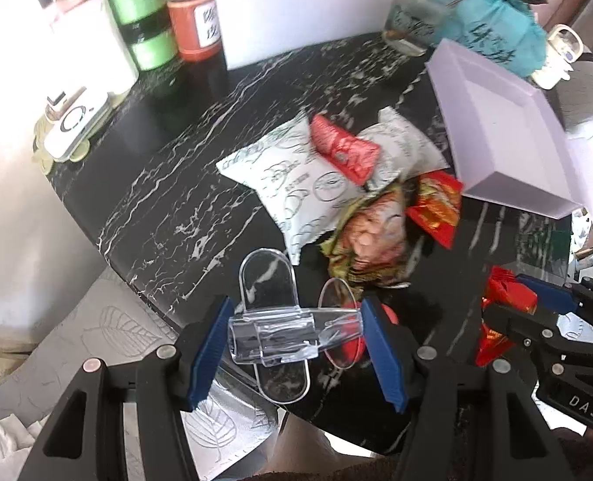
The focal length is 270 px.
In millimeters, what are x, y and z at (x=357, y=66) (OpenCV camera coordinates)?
(77, -219, 282)

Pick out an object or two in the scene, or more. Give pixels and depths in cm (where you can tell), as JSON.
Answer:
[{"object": "clear plastic clip", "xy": [275, 334]}, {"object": "bench", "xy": [166, 190], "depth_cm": 21.9}]

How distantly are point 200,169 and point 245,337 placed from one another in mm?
173

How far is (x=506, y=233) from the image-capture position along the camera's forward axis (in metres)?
0.242

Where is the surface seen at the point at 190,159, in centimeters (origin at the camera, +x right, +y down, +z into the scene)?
(-9.9, -7.4, 22.9)

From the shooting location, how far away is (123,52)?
197 mm

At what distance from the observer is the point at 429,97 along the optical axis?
28.2 centimetres

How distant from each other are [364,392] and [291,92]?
0.299 meters

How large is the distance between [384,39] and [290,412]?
1.547ft

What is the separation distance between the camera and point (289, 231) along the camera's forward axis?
19.0cm

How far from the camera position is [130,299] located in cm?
45.2

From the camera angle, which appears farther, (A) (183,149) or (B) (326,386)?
(A) (183,149)

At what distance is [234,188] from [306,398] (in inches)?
7.32

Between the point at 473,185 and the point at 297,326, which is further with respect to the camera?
the point at 473,185

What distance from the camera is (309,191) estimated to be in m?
0.187

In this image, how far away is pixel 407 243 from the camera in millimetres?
227

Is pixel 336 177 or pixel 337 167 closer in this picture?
pixel 336 177

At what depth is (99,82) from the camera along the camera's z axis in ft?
0.686
